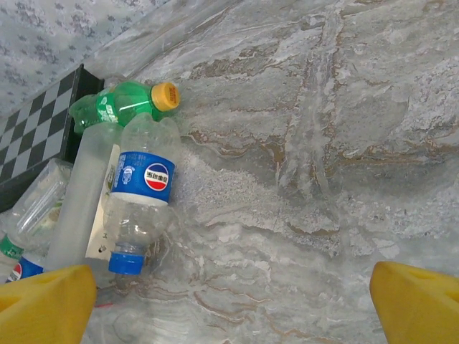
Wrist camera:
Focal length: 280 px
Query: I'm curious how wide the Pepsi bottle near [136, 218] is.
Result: 5.4 cm
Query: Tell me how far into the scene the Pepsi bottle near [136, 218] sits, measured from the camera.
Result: 25.7 cm
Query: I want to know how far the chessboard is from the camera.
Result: 43.7 cm
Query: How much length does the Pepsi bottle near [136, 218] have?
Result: 14.9 cm
